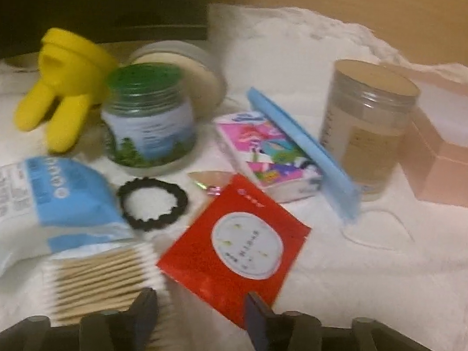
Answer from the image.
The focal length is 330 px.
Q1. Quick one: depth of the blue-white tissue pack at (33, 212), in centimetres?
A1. 17.3 centimetres

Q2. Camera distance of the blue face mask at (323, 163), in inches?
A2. 8.9 inches

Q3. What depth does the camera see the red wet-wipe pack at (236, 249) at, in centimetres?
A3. 19.5 centimetres

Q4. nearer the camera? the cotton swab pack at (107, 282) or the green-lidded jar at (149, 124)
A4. the cotton swab pack

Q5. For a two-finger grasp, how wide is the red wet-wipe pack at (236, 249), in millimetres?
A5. 66 millimetres

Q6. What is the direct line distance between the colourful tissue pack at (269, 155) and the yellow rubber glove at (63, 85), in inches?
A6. 7.1 inches

